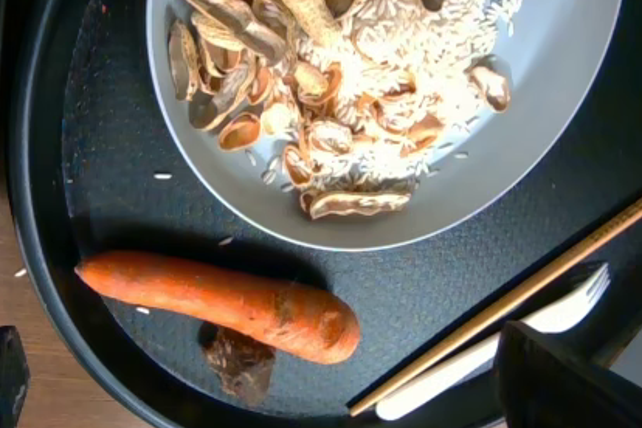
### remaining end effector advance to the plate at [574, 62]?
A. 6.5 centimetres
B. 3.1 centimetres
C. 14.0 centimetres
C

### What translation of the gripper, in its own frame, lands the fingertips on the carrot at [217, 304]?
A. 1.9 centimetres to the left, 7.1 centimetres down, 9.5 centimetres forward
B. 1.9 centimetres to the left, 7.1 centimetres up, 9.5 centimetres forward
A

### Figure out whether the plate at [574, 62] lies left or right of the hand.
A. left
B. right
B

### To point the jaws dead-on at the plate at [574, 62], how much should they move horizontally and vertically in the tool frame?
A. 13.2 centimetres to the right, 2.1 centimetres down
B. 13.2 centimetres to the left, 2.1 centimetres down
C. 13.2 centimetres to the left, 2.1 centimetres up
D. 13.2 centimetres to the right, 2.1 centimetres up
D

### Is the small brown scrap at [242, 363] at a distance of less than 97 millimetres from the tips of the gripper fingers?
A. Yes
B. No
B

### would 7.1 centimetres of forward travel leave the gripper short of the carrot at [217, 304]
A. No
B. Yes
B

